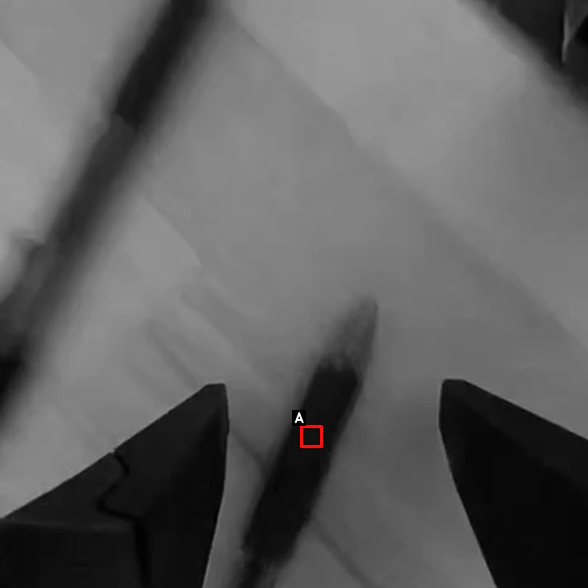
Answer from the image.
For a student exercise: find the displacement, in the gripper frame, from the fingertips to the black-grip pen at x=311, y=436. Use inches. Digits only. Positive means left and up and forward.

(0.2, -0.3, -0.1)

